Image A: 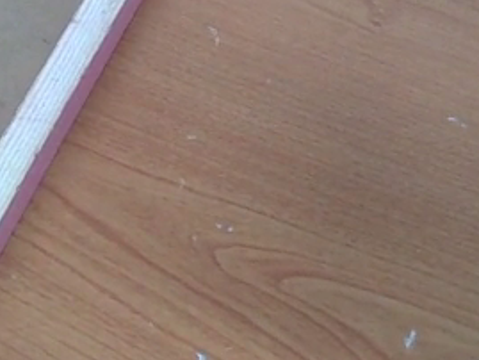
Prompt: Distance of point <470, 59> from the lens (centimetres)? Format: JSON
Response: {"estimate_cm": 29.4}

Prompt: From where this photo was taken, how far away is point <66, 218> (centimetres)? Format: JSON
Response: {"estimate_cm": 25.7}

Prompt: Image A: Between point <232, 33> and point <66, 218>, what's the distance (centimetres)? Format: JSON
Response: {"estimate_cm": 10.1}

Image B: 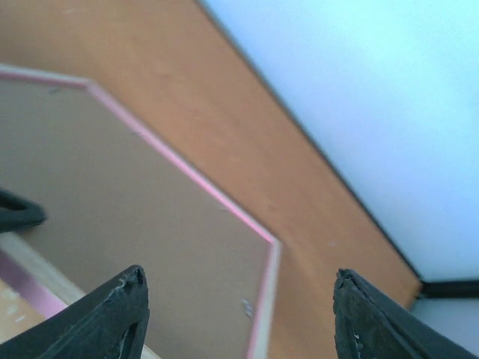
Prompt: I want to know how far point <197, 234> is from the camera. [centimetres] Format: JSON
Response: {"estimate_cm": 38.9}

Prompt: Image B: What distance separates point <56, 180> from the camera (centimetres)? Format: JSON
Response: {"estimate_cm": 28.6}

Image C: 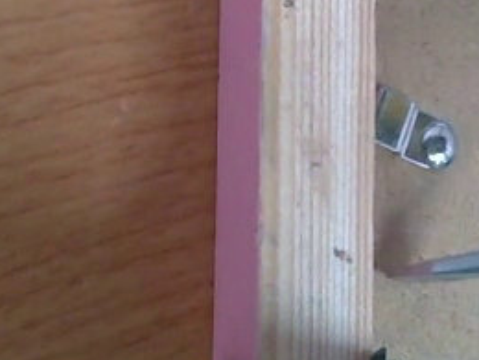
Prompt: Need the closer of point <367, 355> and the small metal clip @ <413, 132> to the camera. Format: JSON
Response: {"estimate": "point <367, 355>"}

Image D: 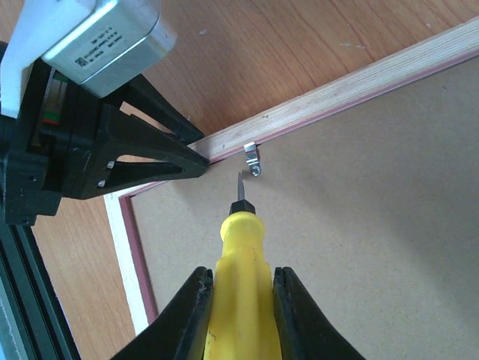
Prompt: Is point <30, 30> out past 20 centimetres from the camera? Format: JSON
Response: {"estimate": false}

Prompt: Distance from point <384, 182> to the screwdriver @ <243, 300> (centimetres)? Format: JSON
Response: {"estimate_cm": 11.8}

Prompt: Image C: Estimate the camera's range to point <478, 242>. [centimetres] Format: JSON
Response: {"estimate_cm": 11.2}

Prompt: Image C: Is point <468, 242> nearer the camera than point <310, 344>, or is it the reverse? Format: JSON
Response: {"estimate": "point <310, 344>"}

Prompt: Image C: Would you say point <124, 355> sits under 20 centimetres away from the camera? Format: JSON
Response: {"estimate": true}

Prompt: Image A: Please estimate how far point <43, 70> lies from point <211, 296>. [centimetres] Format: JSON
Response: {"estimate_cm": 10.5}

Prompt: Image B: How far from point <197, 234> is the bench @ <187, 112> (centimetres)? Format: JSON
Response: {"estimate_cm": 27.7}

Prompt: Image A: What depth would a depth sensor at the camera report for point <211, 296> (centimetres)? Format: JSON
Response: {"estimate_cm": 25.4}

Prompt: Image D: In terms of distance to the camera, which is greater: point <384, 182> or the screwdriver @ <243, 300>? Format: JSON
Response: {"estimate": "point <384, 182>"}

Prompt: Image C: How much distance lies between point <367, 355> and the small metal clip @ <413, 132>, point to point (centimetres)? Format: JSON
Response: {"estimate_cm": 3.6}

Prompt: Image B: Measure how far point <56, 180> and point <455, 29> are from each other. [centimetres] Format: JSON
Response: {"estimate_cm": 55.4}

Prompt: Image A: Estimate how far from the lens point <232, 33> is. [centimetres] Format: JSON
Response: {"estimate_cm": 28.6}

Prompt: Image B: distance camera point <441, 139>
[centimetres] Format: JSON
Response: {"estimate_cm": 50.2}

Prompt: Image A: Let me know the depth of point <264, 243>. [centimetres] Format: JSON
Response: {"estimate_cm": 26.2}

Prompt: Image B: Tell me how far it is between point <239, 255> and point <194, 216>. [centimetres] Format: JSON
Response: {"estimate_cm": 8.5}

